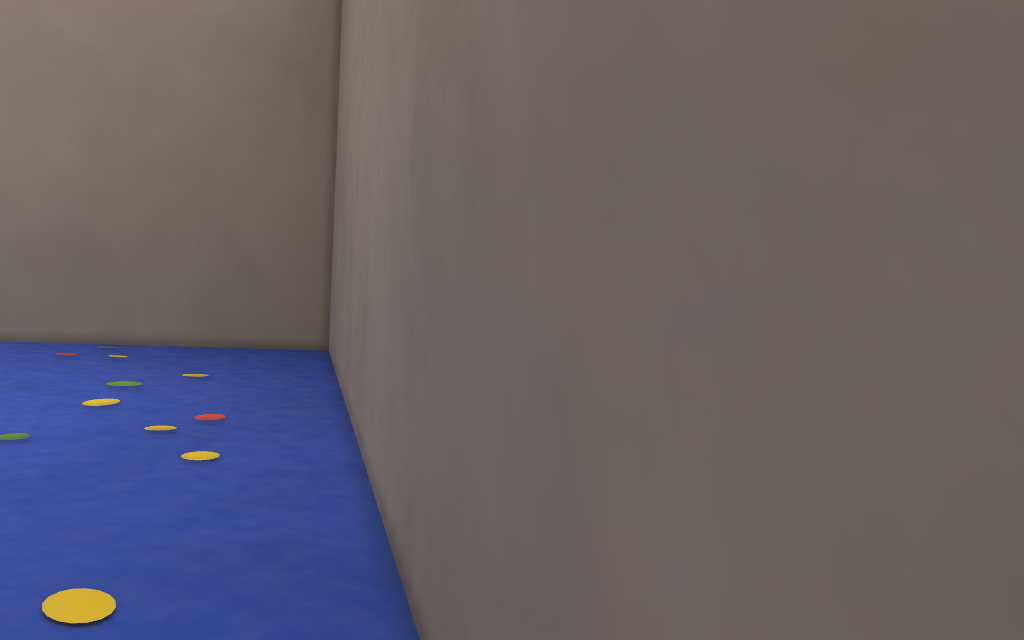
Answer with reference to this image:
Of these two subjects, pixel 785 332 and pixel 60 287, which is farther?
pixel 60 287

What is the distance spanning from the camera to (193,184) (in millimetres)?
3386

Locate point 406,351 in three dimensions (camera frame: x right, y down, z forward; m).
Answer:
(-0.121, 0.036, 1.111)

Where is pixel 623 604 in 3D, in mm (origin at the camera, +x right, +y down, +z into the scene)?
(43, 109, 371)

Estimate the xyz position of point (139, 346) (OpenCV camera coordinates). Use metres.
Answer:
(-1.288, 0.092, 3.346)

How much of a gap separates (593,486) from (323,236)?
10.451 feet

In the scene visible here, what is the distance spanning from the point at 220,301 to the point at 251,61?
0.85m

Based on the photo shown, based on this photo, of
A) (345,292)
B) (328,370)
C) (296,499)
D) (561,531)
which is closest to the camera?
(561,531)

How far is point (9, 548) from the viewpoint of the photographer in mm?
1123

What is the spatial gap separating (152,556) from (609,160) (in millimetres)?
913

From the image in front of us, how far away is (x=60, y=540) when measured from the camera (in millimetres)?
1163

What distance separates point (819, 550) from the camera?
0.776 feet

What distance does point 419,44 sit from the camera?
1095 millimetres

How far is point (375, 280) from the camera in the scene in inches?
62.15

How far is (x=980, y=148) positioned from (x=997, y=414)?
0.167 ft

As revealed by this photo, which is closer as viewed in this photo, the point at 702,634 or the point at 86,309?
the point at 702,634

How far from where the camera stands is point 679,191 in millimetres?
332

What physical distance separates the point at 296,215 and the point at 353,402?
160.9 cm

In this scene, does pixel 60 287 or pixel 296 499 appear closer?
pixel 296 499

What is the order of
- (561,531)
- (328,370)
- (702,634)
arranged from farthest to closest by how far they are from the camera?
(328,370), (561,531), (702,634)

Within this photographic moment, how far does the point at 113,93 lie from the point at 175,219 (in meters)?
0.47

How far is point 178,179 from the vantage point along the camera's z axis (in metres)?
3.37

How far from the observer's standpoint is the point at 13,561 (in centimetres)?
107.9
